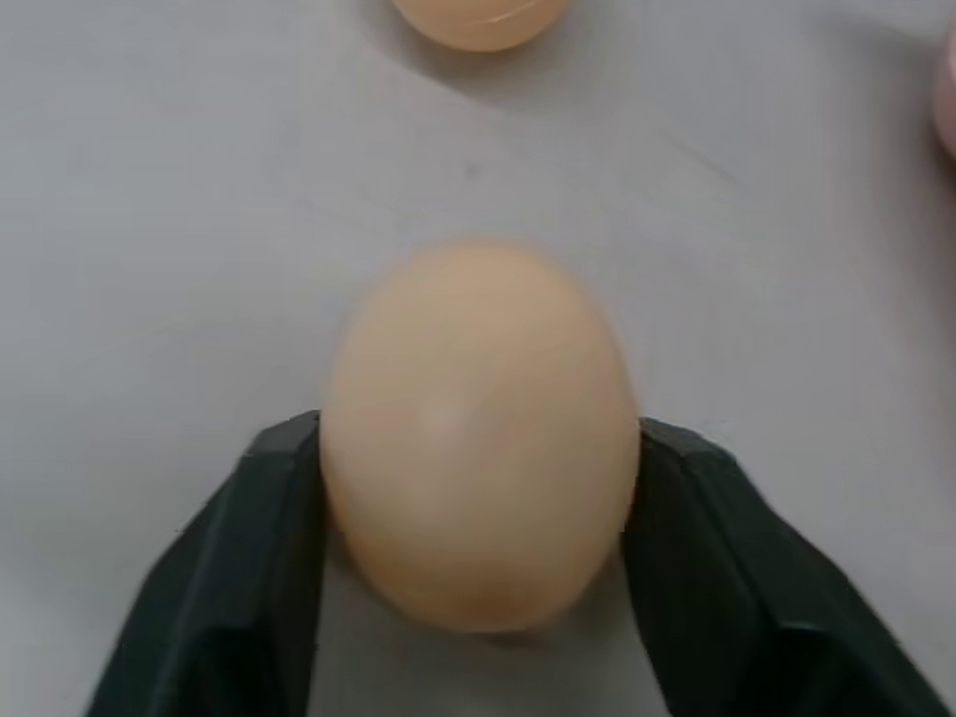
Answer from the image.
Operator: Is the breadth of the egg at (480, 410) smaller than 6 cm? Return JSON.
Robot: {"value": true}
Operator: How far back from the lens is the egg at (480, 410)? (in centimetres) A rough figure will do. Return JSON.
Robot: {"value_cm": 7}
